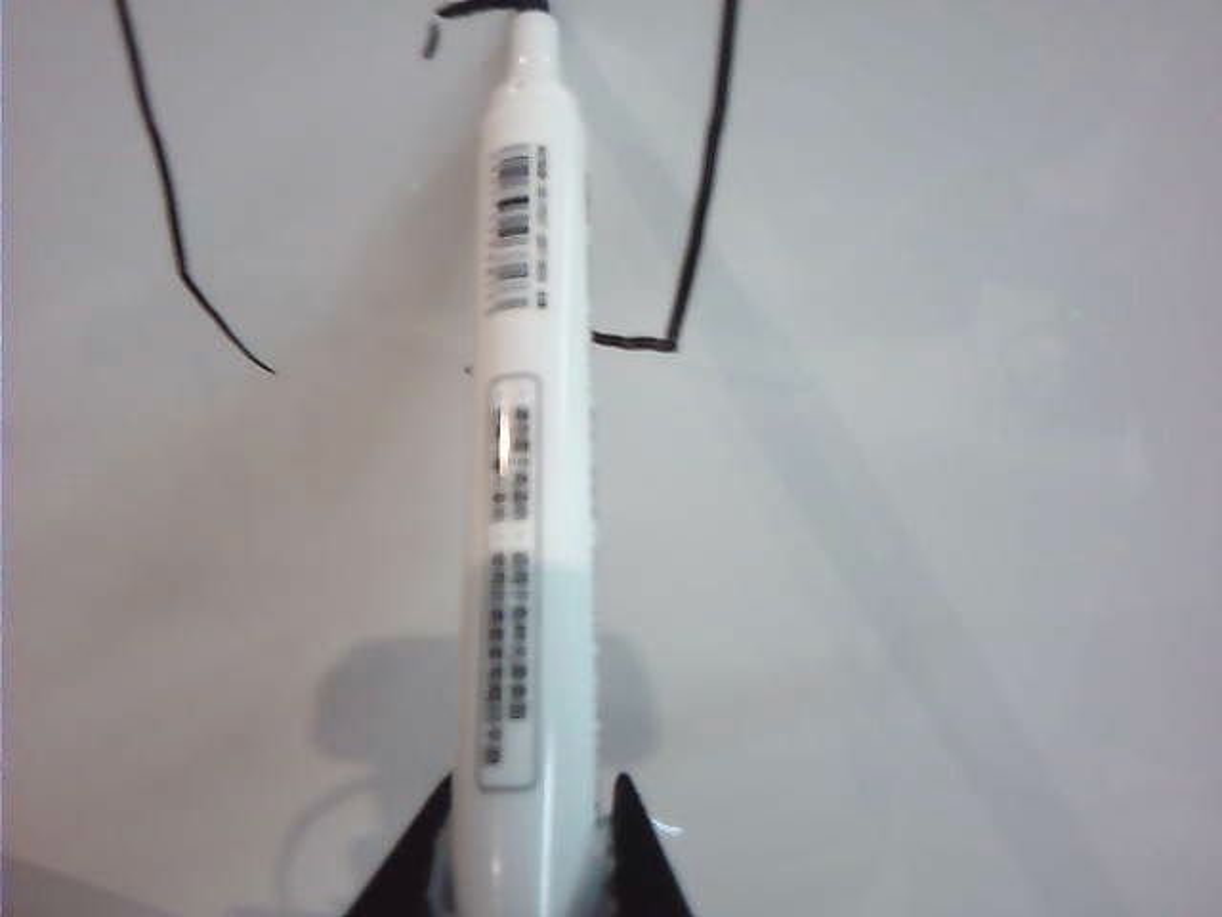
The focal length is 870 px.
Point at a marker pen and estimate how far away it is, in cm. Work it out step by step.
Position in the image: (526, 480)
Endpoints: (474, 458), (592, 458)
Span in pixels = 592 - 474 = 118 px
True span: about 1.4 cm
Distance from the camera = focal length * true span / span in pixels = 870 * 1.4 / 118 = 10.3 cm
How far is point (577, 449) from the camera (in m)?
0.10
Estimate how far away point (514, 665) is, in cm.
8.8
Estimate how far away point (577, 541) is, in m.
0.10
